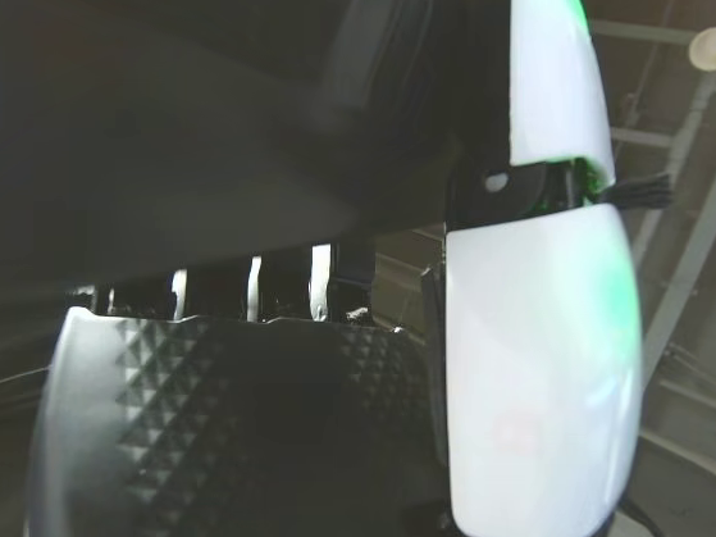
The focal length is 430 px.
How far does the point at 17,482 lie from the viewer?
18.79 inches

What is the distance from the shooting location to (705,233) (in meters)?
1.84

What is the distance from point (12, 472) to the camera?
48.5 cm

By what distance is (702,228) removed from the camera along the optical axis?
1839mm

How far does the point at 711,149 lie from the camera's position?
69.80 inches
